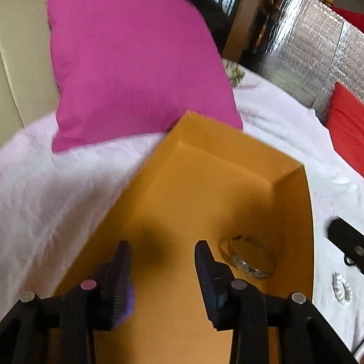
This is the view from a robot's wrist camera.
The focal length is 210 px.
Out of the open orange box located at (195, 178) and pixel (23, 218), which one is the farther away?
The more distant is the open orange box located at (195, 178).
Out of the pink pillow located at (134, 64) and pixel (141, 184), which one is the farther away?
The more distant is the pink pillow located at (134, 64).
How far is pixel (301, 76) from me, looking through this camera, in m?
Looks like 0.778 meters.
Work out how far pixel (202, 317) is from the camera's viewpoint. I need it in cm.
Estimated at 15.8 centimeters.
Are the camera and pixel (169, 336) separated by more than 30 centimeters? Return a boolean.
false
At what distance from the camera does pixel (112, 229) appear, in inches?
6.8 inches or so.
